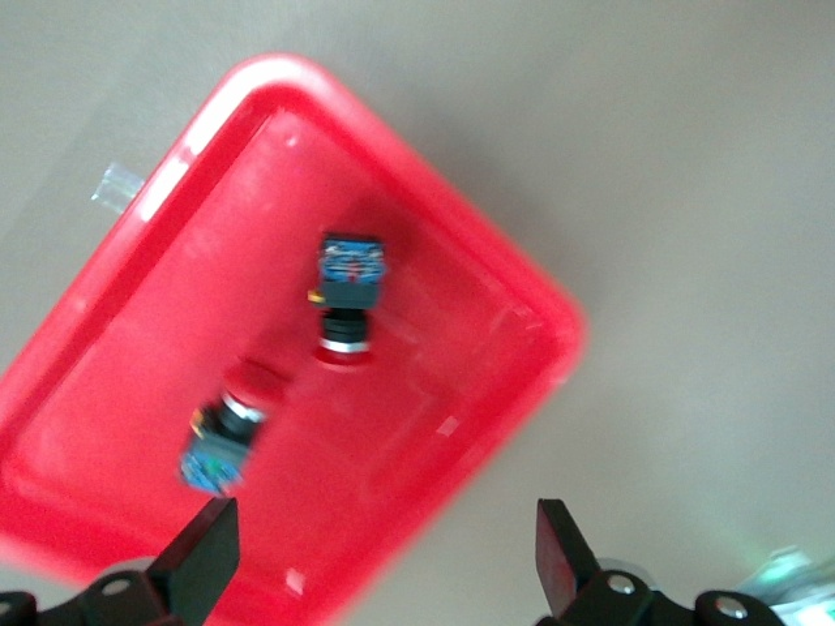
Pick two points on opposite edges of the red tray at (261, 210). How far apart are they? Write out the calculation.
Real size: about 33.2 cm
Edge pixels: (72, 582), (441, 177)
Size in the image = sqrt((441 - 72)^2 + (582 - 177)^2) = 548 px
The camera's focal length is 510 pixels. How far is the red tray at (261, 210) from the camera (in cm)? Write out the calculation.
Distance from the camera = focal length * real size / size in the image = 510 * 33.2 / 548 = 30.9 cm
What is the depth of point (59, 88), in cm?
24.8
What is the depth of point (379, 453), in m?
0.358
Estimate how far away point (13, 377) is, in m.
0.267
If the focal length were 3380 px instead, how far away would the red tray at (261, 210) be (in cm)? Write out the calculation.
Distance from the camera = focal length * real size / size in the image = 3380 * 33.2 / 548 = 204.8 cm
